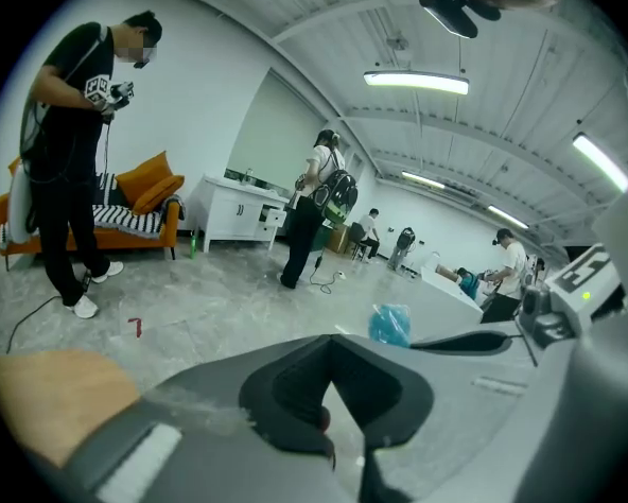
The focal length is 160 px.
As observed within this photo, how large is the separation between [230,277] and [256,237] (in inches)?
31.83

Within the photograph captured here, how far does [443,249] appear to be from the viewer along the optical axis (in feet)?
12.62

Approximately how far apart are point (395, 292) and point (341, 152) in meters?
3.28

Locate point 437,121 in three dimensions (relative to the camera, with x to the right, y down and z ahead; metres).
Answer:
(1.771, -1.954, 1.588)

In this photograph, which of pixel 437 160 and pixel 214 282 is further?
pixel 437 160

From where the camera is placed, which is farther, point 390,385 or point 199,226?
point 199,226

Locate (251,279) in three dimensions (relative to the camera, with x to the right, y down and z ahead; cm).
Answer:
(-58.9, 26.4, 146.6)

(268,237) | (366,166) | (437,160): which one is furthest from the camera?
(366,166)

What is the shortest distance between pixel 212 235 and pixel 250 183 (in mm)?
1091

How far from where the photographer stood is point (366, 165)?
409.2cm

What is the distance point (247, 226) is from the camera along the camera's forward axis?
1.89 metres

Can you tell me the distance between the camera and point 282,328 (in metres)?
1.03

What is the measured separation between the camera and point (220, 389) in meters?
0.06

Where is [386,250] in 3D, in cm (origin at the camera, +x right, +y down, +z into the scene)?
(238.4, -2.4, 495.3)

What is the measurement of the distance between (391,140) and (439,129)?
148.3 centimetres

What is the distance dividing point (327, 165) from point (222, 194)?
3.526 ft

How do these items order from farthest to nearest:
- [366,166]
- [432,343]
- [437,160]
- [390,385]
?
1. [366,166]
2. [437,160]
3. [432,343]
4. [390,385]

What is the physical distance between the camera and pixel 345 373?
3.25 inches

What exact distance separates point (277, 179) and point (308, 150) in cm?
85.7

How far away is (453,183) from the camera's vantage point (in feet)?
10.08

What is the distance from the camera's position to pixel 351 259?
3.49 meters

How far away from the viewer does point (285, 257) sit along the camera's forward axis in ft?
7.51

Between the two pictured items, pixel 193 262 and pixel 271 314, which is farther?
pixel 193 262
